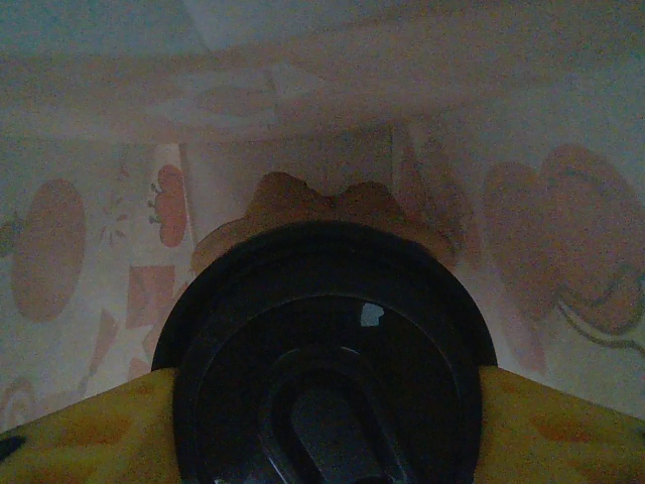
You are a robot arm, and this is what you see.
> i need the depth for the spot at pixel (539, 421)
Close to 67 mm.
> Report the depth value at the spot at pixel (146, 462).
Somewhere near 71 mm.
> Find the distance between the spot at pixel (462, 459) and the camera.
Around 79 mm.
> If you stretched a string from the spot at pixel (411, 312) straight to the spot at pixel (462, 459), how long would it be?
Looks like 32 mm.
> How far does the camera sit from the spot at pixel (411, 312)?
The depth is 78 mm.
